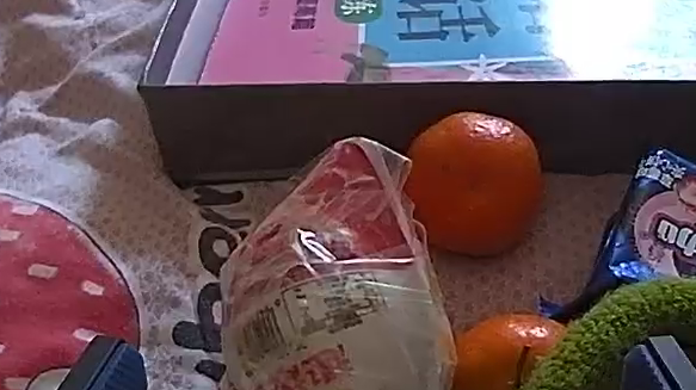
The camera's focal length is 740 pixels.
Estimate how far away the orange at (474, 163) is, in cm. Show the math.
True size: about 3.8 cm
Opposite edges: (468, 254), (478, 114)
Size in pixels = sqrt((478 - 468)^2 + (254 - 114)^2) = 140 px
Depth = focal length * true size / size in pixels = 740 * 3.8 / 140 = 20.1 cm
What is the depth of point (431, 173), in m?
0.197
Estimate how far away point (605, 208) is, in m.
0.217
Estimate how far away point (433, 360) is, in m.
0.144
